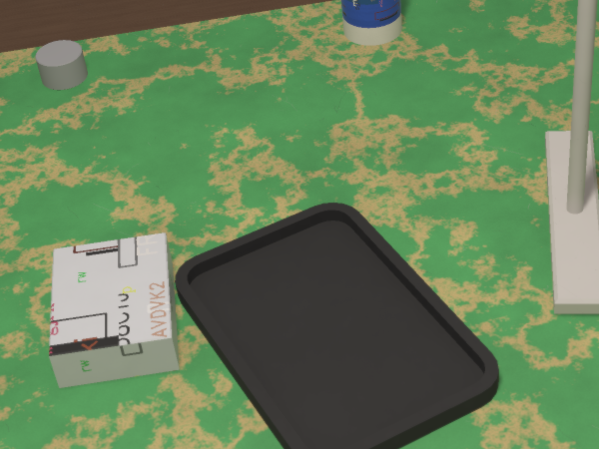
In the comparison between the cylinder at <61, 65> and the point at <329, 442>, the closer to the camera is the point at <329, 442>.
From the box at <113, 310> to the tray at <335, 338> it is 126 mm.
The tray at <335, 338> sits 725 mm from the camera.
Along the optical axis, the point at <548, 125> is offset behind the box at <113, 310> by 136 mm.
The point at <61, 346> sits 707 mm from the camera.
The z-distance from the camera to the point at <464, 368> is 699 mm.
